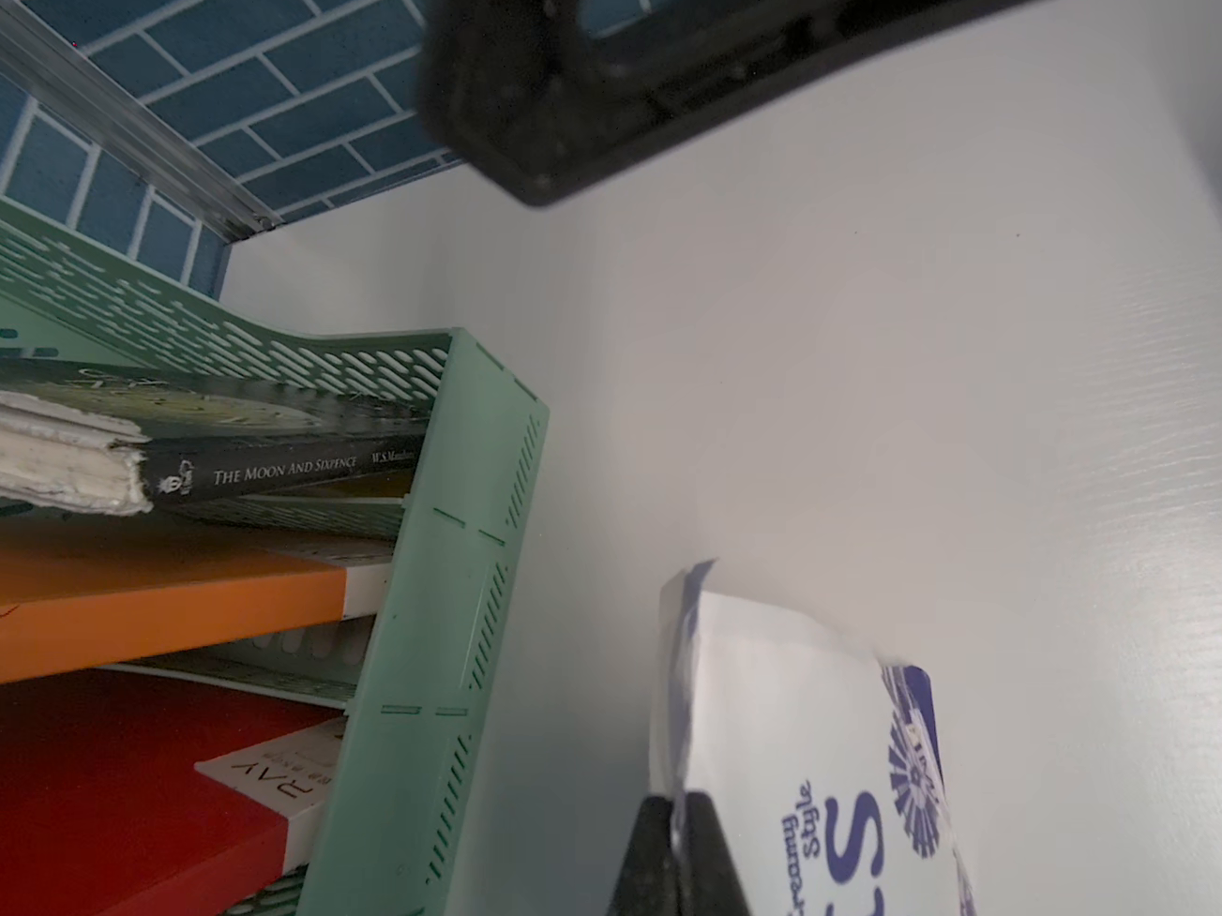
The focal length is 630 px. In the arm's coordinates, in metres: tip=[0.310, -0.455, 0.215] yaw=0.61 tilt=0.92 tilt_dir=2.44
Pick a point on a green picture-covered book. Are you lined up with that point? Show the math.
Green picture-covered book: pixel (105, 439)
Spot straight below the gripper: (676, 803)
Offset right in the image ≈ -0.159 m
Offset up in the image ≈ 0.078 m
Image right, in the arm's axes = (cos(yaw), sin(yaw)) = (cos(0.61), sin(0.61)) = (0.820, 0.573)
Image up, in the arm's axes = (-sin(yaw), cos(yaw)) = (-0.573, 0.820)
Move = offset right × image right + offset up × image up = -0.159 × (0.820, 0.573) + 0.078 × (-0.573, 0.820) = (-0.175, -0.027) m
Target = tip + move = (0.310, -0.455) + (-0.175, -0.027) = (0.135, -0.482) m
Length of the move = √((-0.175)² + (-0.027)²) = 0.177 m
Lined up (within 0.02 m)? 0.177 ≥ 0.02, so no
